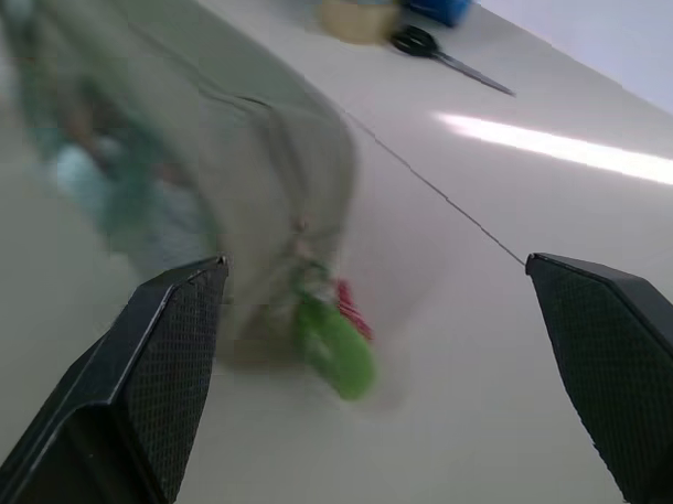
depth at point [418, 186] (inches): 16
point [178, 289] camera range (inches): 3
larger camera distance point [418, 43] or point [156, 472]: point [418, 43]
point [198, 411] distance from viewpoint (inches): 3
